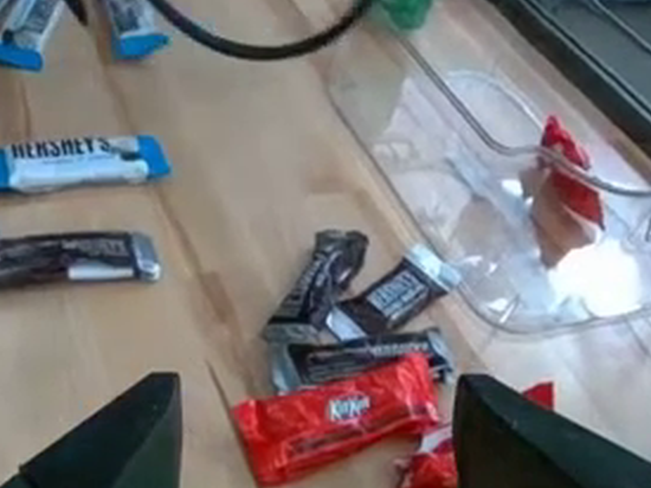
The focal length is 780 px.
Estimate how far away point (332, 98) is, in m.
0.51
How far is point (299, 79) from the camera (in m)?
0.52
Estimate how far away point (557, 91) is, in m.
0.58
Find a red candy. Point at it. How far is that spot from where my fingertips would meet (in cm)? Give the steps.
Where the fingertips would meet: at (341, 418), depth ≈ 10.9 cm
Red candy: at (311, 425), depth ≈ 31.3 cm
Ahead = object depth − fingertip depth = 31.3 − 10.9 = 20.4 cm
Right of the fingertips ≈ 0.8 cm
Down from the fingertips ≈ 3.8 cm
Straight-line distance = √(ahead² + right² + down²) = √(20.4² + 0.8² + 3.8²) = 20.8 cm
